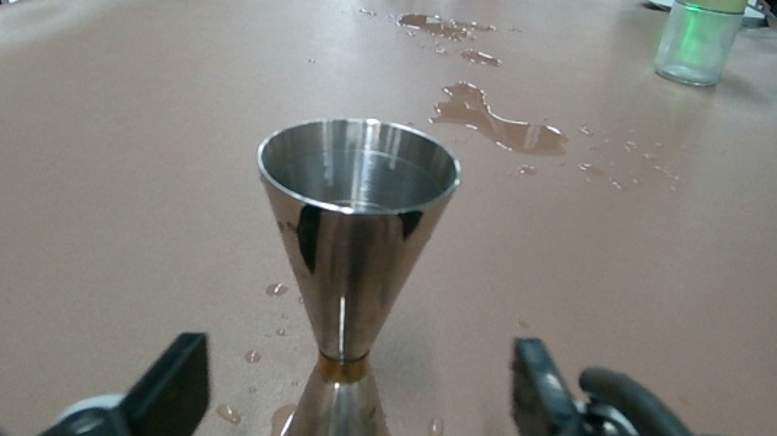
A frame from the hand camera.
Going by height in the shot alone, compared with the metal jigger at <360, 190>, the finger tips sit lower.
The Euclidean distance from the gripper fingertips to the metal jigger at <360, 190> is 2.2 inches.
